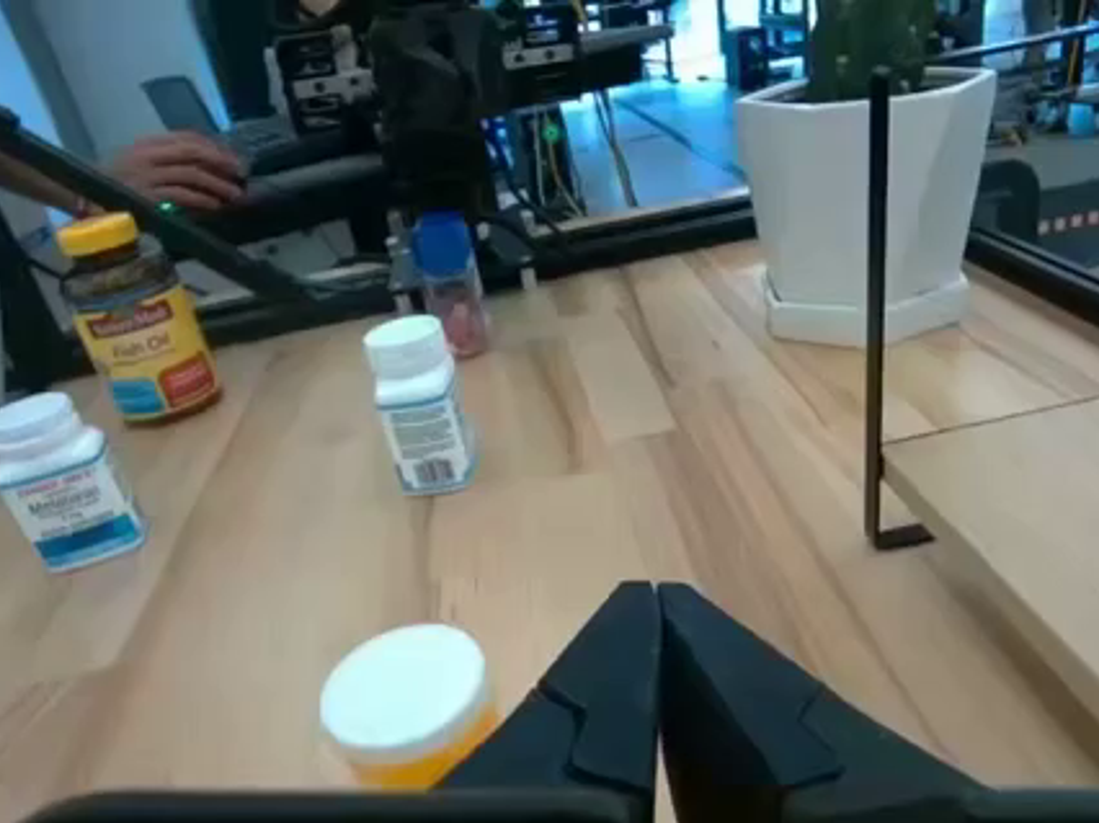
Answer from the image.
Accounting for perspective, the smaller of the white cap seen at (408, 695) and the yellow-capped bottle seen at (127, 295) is the white cap.
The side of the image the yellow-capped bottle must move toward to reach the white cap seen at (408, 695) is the right.
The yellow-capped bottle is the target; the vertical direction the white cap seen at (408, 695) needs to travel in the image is up.
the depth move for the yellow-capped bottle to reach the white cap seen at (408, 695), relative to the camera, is closer
